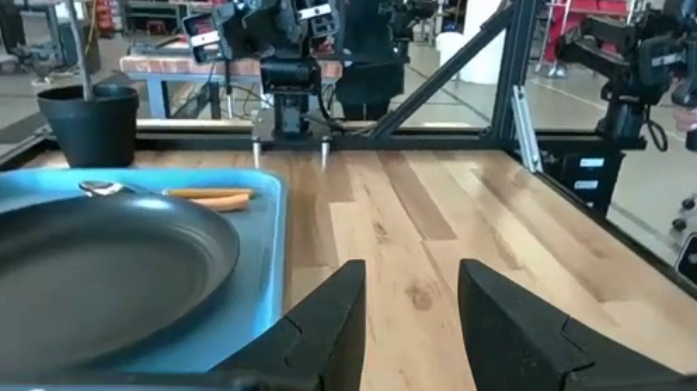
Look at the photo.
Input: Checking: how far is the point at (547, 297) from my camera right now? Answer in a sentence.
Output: The z-distance from the camera to the point at (547, 297) is 39.6 centimeters.
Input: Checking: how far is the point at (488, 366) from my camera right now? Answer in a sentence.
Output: The z-distance from the camera to the point at (488, 366) is 8.4 centimeters.
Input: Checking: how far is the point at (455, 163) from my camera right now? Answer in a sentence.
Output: The z-distance from the camera to the point at (455, 163) is 72.0 centimeters.
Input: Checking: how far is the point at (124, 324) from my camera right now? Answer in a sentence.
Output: The z-distance from the camera to the point at (124, 324) is 34.0 centimeters.
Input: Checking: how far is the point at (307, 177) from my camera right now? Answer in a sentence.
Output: The z-distance from the camera to the point at (307, 177) is 65.0 centimeters.
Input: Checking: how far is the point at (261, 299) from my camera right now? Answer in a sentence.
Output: The z-distance from the camera to the point at (261, 299) is 38.2 centimeters.
